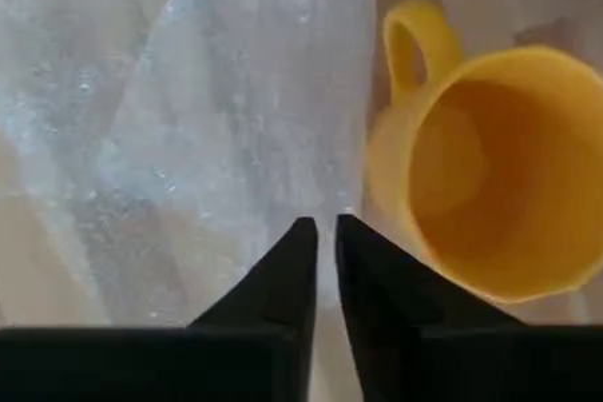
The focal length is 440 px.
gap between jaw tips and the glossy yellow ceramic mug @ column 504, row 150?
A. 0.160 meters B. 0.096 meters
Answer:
A
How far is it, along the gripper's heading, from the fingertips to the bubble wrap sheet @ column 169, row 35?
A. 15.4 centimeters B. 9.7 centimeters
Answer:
A
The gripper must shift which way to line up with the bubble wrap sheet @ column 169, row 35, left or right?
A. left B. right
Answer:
A
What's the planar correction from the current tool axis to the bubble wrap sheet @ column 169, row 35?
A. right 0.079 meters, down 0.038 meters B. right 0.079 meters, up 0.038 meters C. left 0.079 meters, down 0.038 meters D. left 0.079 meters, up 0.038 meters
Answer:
D
